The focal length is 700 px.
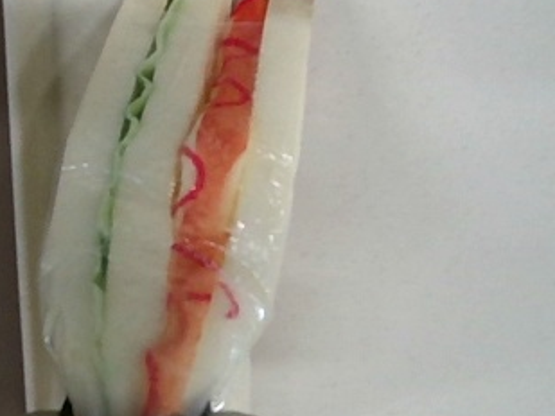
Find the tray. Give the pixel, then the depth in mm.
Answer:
(518, 79), 203 mm

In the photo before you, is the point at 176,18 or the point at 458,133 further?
the point at 458,133

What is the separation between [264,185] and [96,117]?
0.040 metres

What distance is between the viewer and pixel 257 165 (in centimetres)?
13.7

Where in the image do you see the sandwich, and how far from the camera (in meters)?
(180, 203), 0.132 meters

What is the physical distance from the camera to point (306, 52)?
0.157 meters

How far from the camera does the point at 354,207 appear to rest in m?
0.211

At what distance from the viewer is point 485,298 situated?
0.745 feet

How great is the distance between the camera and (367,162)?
8.12 inches

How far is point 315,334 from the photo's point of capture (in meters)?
0.225

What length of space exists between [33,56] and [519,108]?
138 mm

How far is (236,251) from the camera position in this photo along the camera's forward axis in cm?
13.0

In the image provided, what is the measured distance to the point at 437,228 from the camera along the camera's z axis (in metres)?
0.217

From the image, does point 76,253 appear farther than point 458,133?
No

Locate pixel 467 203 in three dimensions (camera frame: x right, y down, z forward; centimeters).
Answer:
(5.6, -0.2, 21.5)

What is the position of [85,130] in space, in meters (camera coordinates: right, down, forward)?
(-0.041, -0.017, 0.143)

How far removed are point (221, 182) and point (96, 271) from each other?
29 mm

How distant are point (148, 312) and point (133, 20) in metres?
0.074

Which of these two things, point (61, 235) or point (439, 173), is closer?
point (61, 235)
